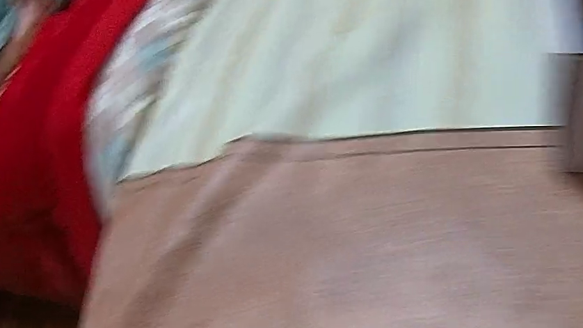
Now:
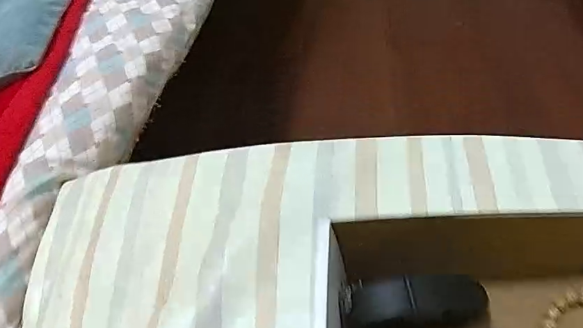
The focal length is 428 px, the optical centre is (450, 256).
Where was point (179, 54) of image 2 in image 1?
out of view
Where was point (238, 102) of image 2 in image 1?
out of view
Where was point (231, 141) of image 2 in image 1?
hidden
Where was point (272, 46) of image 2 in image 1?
out of view
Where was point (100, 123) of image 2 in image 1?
out of view
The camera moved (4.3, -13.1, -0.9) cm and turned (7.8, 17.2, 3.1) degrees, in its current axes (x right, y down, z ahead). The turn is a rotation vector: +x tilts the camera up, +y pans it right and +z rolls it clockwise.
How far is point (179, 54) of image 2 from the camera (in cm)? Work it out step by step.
Same point in image 1: out of view, so can't triangulate
Depth ≈ 41.5 cm
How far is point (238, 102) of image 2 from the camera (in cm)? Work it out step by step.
Same point in image 1: out of view, so can't triangulate
Depth ≈ 90.0 cm
